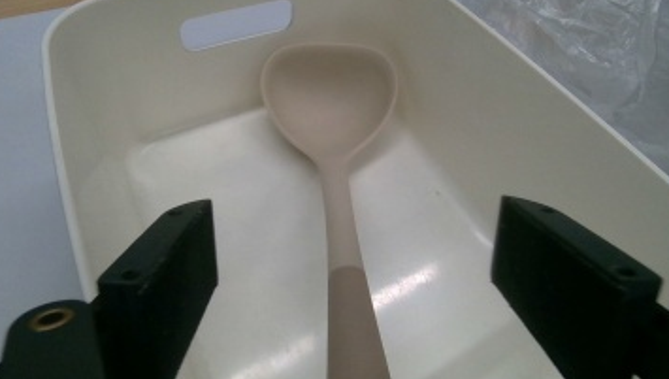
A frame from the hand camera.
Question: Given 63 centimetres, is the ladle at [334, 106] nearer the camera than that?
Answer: yes

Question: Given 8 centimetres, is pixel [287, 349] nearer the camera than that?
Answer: no

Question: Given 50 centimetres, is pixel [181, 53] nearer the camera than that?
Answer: yes

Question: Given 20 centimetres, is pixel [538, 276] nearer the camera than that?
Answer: yes

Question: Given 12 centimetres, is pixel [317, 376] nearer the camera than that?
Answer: no

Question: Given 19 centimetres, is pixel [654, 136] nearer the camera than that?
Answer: no

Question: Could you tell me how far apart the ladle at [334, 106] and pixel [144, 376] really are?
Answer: 22.4 centimetres

